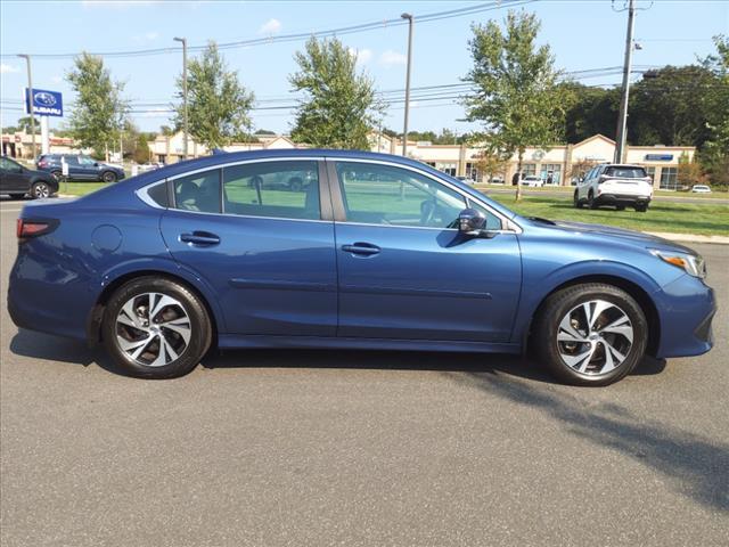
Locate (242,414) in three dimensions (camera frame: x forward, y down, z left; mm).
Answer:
(3486, 848, 739)

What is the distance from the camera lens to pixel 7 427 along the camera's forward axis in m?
3.29

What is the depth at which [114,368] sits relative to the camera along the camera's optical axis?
168 inches

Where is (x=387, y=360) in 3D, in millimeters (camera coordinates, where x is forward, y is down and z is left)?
(4473, 674, -181)

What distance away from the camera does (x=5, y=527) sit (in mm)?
2404

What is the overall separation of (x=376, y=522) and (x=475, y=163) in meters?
79.9

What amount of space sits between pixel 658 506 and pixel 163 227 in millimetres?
3308

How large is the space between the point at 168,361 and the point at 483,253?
2.29 m

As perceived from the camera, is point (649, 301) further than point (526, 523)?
Yes

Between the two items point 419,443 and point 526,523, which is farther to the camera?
point 419,443

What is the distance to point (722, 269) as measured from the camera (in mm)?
9133

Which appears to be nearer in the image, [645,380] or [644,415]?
[644,415]

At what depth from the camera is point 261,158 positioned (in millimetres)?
4145

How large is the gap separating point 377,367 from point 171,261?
1661 mm

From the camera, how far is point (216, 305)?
3990 millimetres

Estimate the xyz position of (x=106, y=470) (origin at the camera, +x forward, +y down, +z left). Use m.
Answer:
(2.84, 0.97, 1.27)

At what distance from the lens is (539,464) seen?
2.93 m

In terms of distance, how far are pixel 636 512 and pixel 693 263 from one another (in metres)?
2.18

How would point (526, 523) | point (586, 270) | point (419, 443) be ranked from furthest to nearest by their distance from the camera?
point (586, 270) → point (419, 443) → point (526, 523)

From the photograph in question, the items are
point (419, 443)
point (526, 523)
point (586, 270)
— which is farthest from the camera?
point (586, 270)

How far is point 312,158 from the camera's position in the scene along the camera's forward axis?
162 inches

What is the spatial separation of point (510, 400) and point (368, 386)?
3.09ft

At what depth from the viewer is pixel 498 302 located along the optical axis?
12.8 ft
